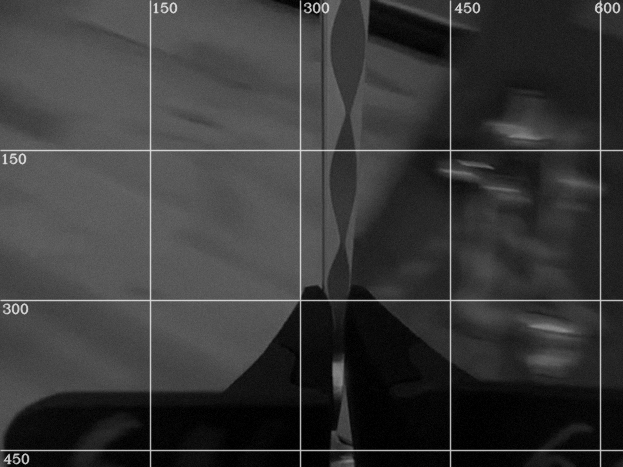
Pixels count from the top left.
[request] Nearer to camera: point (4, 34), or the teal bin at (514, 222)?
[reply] the teal bin at (514, 222)
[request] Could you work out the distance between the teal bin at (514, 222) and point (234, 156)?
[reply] roughly 23.3 centimeters
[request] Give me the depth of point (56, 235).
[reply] roughly 34.4 centimeters
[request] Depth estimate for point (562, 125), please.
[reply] roughly 35.0 centimeters
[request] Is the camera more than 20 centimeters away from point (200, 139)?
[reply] yes
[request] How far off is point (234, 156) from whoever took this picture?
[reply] roughly 36.3 centimeters
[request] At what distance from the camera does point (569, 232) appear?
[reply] roughly 32.8 centimeters
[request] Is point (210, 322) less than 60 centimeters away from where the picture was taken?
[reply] yes
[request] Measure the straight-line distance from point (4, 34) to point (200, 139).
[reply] roughly 24.9 centimeters
